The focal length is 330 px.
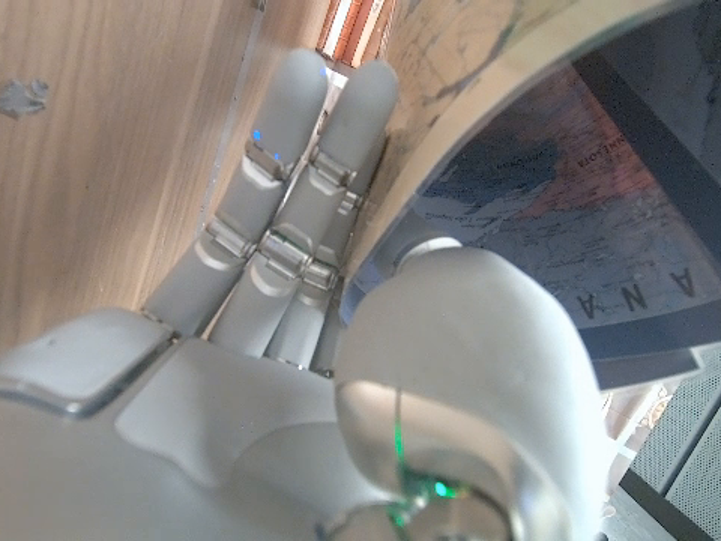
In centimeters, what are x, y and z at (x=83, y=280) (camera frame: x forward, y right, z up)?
(19.3, -17.7, -0.6)

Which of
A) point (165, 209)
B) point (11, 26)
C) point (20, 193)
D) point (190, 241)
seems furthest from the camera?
point (190, 241)

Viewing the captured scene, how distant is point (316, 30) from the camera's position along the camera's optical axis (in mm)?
543

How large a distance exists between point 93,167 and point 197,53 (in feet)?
0.387

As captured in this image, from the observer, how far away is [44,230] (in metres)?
0.155

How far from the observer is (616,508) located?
1226 mm

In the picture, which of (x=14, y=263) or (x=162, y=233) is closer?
(x=14, y=263)

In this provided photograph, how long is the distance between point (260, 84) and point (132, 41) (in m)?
0.223

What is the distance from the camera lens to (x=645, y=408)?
731mm

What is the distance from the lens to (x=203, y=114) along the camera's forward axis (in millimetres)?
277

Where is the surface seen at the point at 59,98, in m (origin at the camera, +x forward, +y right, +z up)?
(0.141, -0.140, 0.074)

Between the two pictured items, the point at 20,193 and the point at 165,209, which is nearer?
the point at 20,193

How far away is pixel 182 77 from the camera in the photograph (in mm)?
230

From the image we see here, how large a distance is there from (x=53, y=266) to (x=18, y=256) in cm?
2.3

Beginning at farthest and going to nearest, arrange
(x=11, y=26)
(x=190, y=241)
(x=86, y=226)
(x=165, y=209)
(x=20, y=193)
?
(x=190, y=241)
(x=165, y=209)
(x=86, y=226)
(x=20, y=193)
(x=11, y=26)

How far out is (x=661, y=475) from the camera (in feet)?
4.335

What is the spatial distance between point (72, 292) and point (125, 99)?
0.113m

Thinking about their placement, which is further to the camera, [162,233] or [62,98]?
[162,233]

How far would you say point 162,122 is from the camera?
22.4 centimetres

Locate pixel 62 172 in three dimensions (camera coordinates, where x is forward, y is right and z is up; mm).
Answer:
(154, -152, 46)

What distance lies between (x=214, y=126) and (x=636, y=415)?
2.961 ft

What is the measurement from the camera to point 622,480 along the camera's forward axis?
1407mm

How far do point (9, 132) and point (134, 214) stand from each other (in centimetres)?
10.3
